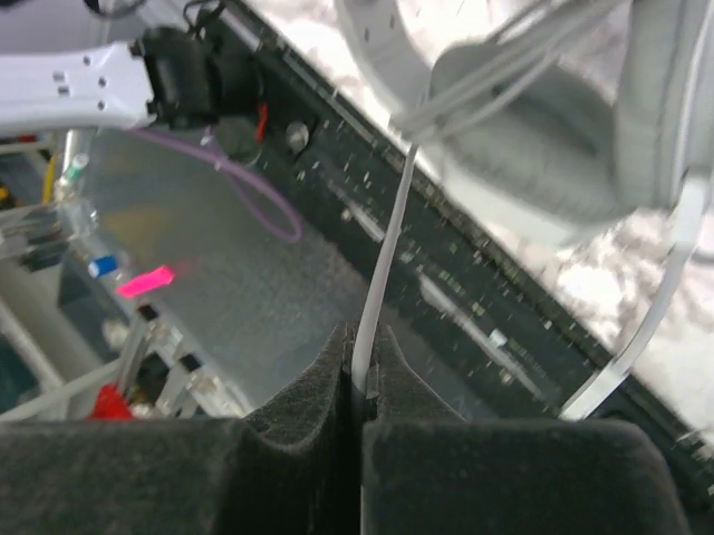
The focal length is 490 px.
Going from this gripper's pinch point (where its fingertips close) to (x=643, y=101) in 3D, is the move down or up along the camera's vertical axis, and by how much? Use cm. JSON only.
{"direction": "up", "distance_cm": 7.7}

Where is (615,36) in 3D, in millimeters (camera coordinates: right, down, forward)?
(188, -168, 339)

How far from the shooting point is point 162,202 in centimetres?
73.4

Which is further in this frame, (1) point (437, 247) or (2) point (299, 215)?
(2) point (299, 215)

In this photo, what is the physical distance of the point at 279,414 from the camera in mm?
79

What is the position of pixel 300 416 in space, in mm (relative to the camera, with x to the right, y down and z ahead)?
(-9, 24, 77)

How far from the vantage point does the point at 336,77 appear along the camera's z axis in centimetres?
49.1

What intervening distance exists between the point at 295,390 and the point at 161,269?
75.9cm

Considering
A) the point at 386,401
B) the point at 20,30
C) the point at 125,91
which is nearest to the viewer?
the point at 386,401

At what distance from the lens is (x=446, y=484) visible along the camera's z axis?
0.03 m

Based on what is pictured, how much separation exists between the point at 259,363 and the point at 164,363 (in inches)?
10.62

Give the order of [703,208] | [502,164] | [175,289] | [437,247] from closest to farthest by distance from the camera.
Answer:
[703,208] < [502,164] < [437,247] < [175,289]

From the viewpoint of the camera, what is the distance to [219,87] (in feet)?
1.62

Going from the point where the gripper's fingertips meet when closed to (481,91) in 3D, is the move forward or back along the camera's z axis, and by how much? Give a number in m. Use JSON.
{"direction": "forward", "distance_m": 0.058}

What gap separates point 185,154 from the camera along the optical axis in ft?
2.19

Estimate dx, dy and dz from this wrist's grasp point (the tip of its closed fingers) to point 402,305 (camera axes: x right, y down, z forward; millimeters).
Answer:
(46, 23, 381)

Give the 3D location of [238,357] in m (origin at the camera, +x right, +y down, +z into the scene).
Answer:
(-0.181, 0.138, 0.752)

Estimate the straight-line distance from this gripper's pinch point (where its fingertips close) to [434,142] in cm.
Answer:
11.3

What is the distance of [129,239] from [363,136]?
20.07 inches

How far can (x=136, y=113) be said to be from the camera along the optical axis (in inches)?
16.72

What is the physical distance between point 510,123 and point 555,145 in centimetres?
2.2

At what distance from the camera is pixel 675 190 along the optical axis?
173mm

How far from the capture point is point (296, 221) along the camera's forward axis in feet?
1.91

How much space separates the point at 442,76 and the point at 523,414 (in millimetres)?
371

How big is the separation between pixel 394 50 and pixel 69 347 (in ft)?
7.89

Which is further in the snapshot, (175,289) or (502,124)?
(175,289)

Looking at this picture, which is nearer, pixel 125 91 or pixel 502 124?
pixel 502 124
